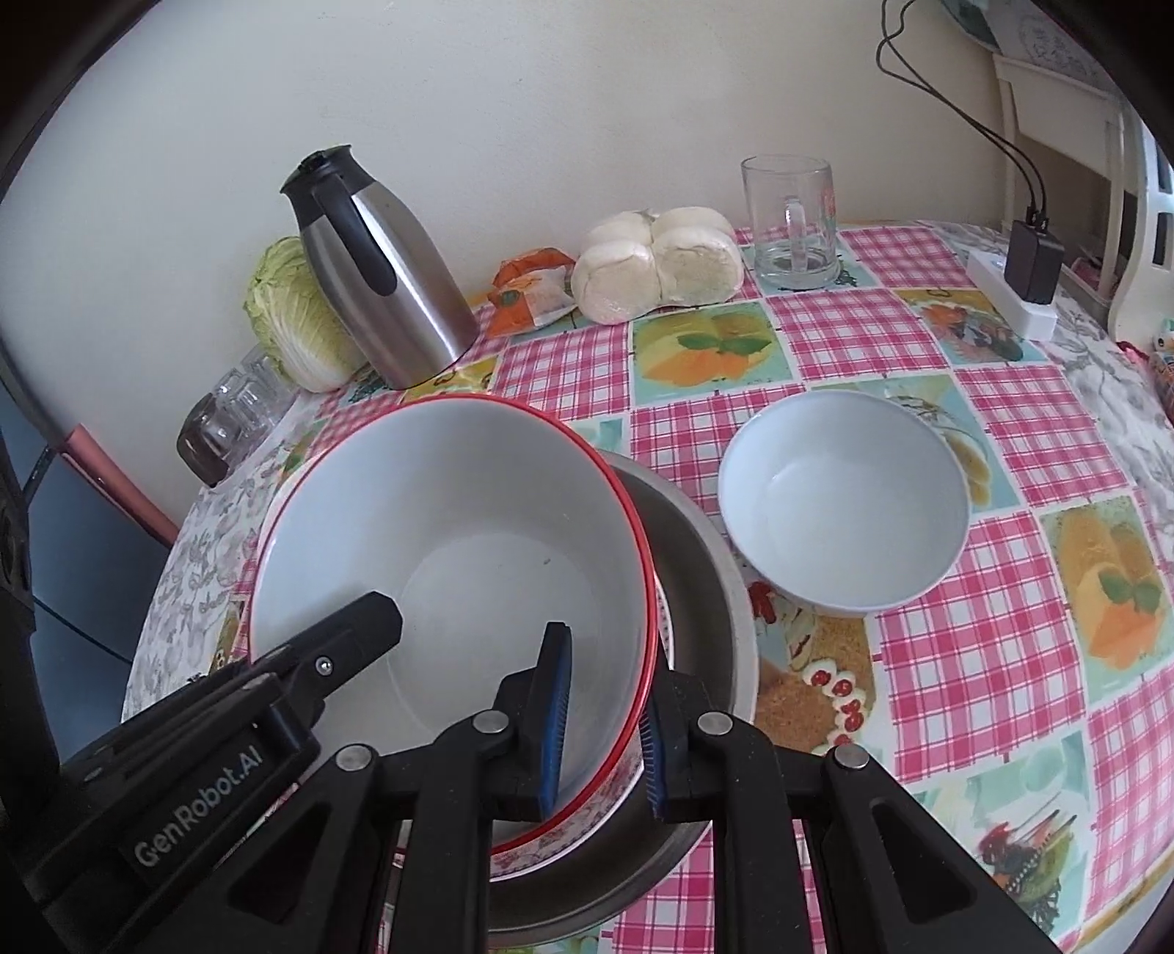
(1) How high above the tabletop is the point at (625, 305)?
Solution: 1.8 cm
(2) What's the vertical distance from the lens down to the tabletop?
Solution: 20.4 cm
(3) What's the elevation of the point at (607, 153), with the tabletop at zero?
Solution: 11.6 cm
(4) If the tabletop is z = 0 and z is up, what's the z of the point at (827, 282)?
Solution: 0.0 cm
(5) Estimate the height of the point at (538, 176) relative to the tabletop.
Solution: 11.3 cm
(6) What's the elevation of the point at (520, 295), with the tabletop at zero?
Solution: 3.8 cm
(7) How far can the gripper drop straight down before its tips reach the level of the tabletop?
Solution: 8.3 cm
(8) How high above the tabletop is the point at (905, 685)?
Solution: 0.0 cm
